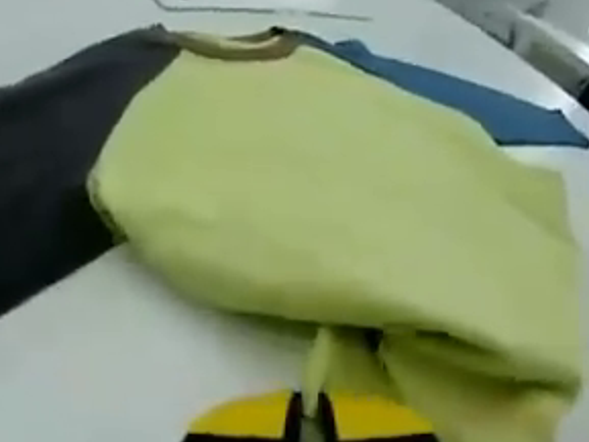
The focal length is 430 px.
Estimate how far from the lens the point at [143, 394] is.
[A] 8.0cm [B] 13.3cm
[B] 13.3cm
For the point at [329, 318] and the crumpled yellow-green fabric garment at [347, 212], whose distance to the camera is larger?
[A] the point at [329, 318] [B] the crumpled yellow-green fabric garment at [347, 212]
[B] the crumpled yellow-green fabric garment at [347, 212]
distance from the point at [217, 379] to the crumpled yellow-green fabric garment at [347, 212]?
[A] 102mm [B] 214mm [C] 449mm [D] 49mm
[A] 102mm
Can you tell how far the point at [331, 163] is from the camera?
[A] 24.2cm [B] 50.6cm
[A] 24.2cm
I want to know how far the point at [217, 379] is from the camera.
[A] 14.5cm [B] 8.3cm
[A] 14.5cm
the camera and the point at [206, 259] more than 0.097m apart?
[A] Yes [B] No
[A] Yes
